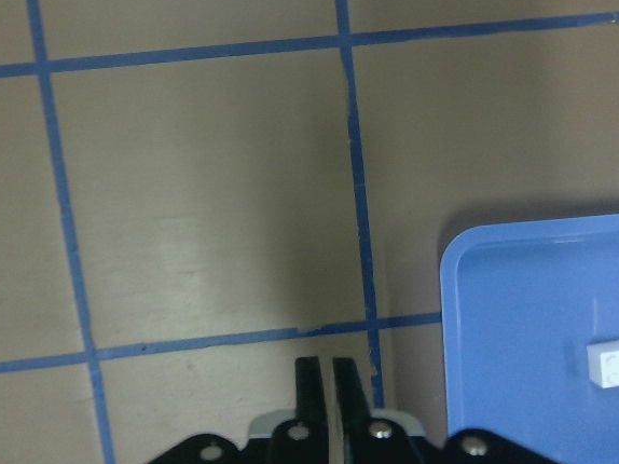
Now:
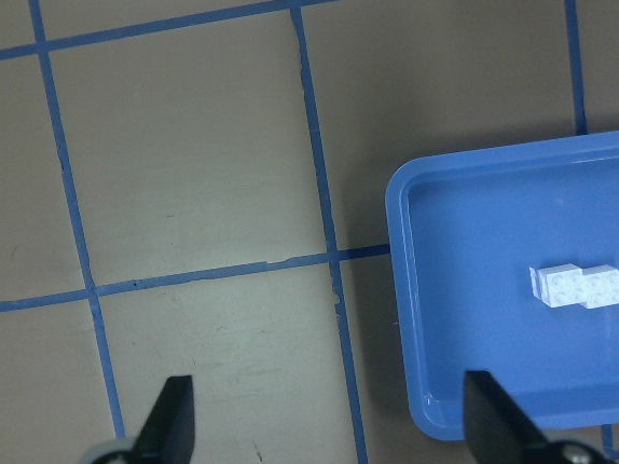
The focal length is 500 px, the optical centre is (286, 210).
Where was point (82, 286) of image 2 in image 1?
[81, 348]
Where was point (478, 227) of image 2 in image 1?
[530, 298]
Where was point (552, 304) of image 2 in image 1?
[604, 385]
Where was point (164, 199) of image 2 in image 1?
[183, 253]
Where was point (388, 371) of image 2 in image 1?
hidden
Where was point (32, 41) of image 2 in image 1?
[31, 60]
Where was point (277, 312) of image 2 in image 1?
hidden
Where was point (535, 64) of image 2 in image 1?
[602, 126]
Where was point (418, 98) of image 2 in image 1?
[477, 156]
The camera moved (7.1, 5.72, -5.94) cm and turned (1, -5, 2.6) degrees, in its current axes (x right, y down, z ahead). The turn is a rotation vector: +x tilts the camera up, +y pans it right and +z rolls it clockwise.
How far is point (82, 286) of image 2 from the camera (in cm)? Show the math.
Match in image 1: (81, 348)
Lens distortion: small
Corrected for the turn = (81, 348) rotated by (-1, 5, -2.6) degrees = (136, 361)
Shift in y = 361 - 286 = 75 px
Pixels from centre = 361 - 210 = 151 px
Depth = (focal length * move down - pixels from centre * move ahead) / shift = (500 * 5.72 - 151 * (-5.94)) / 75 = (2860 - (-896.94)) / 75 = 3756.94 / 75 = 50.1 cm
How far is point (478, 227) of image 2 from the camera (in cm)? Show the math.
Match in image 1: (530, 298)
Lens distortion: small
Corrected for the turn = (530, 298) rotated by (-1, 5, -2.6) degrees = (592, 299)
Shift in x = 592 - 478 = 114 px
Pixels from centre = 592 - 286 = 306 px
Depth = (focal length * move right - pixels from centre * move ahead) / shift = (500 * 7.1 - 306 * (-5.94)) / 114 = (3550 - (-1817.64)) / 114 = 5367.64 / 114 = 47.1 cm
